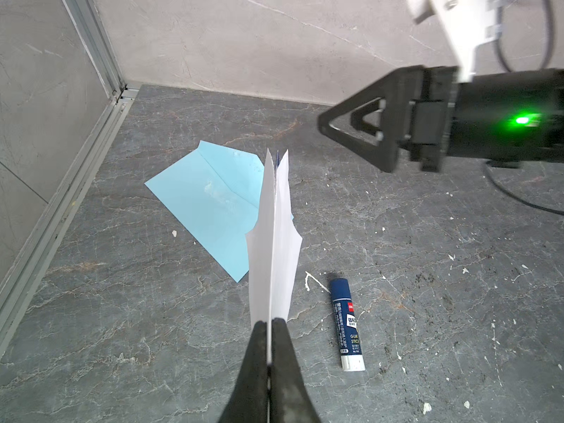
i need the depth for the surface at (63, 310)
In camera coordinates, the surface at (63, 310) has a depth of 280 millimetres.
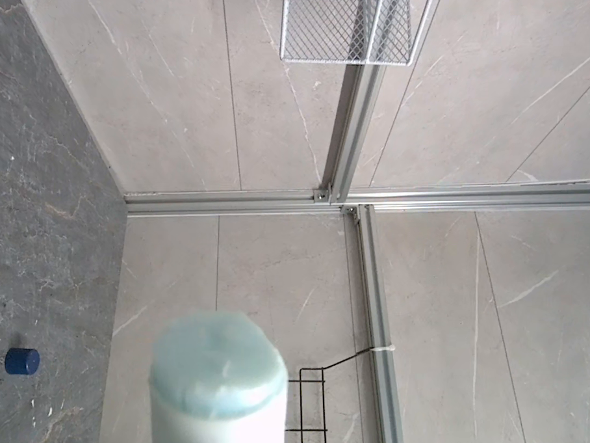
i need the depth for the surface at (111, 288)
In camera coordinates, the surface at (111, 288) has a depth of 711 millimetres.
